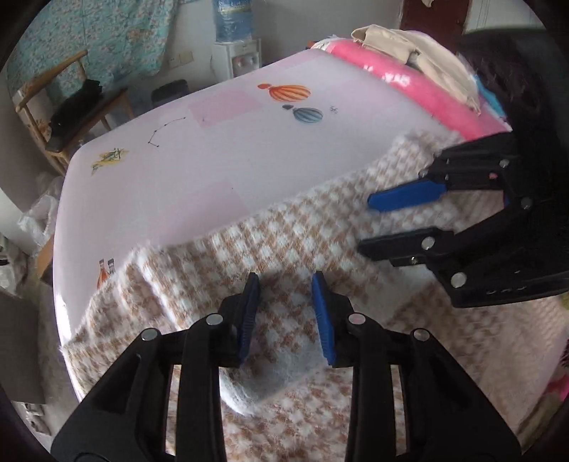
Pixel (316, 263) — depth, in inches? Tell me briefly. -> Measured from the camera, pixel (316, 263) is 5.0 in away.
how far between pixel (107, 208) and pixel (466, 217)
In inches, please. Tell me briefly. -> The vector from pixel (107, 208) to pixel (466, 217) has a length of 14.1 in.
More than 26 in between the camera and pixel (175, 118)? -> No.
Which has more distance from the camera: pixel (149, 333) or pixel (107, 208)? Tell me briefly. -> Between pixel (107, 208) and pixel (149, 333), the object deeper in the scene is pixel (107, 208).
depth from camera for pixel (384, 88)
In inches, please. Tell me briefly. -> The camera is separated from pixel (384, 88) by 11.2 in.
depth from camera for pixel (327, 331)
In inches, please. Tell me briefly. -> In this image, the depth of pixel (327, 331) is roughly 3.0 in.
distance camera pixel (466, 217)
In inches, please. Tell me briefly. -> The camera sees pixel (466, 217) at a depth of 5.6 in.
